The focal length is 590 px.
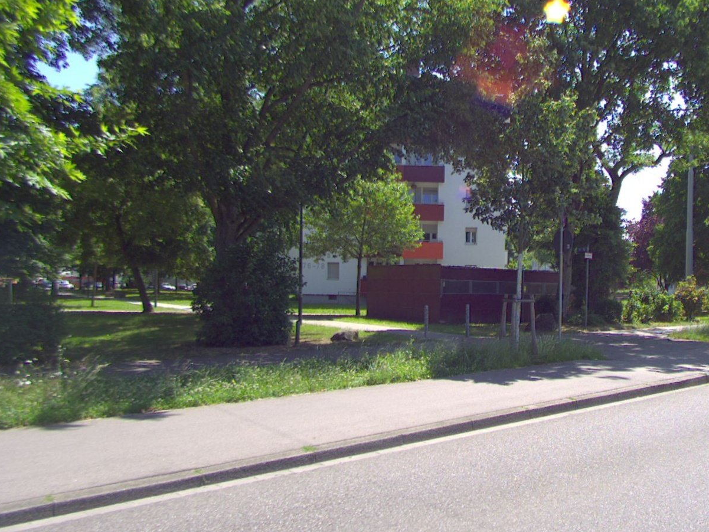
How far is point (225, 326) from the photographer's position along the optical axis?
44.5 ft

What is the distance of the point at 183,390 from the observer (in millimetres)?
8010

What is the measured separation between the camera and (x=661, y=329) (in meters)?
19.6

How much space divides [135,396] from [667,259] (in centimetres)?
3964

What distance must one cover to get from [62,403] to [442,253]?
36101 mm

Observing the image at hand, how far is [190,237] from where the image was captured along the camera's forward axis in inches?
1140

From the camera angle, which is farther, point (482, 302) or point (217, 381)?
point (482, 302)

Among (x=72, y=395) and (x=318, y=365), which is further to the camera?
(x=318, y=365)

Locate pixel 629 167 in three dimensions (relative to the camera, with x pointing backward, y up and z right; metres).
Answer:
(-23.49, 3.99, 11.50)

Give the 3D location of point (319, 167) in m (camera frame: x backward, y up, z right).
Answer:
(-13.53, 2.14, -0.76)

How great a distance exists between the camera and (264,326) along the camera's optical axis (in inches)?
534

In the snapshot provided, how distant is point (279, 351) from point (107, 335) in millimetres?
8104

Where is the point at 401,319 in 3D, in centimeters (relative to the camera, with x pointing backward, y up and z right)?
(-2381, -208, 195)

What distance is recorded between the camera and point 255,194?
44.0ft

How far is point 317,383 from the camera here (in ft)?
28.1

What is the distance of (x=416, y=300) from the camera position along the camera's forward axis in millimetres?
23130

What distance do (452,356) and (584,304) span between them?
1277 cm

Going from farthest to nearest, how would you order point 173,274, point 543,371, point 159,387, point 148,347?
point 173,274, point 148,347, point 543,371, point 159,387

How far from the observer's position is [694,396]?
26.7ft

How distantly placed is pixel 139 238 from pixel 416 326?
15086mm

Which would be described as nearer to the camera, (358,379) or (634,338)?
(358,379)

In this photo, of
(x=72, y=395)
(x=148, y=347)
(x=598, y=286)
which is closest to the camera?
(x=72, y=395)

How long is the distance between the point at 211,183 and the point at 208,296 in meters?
2.63
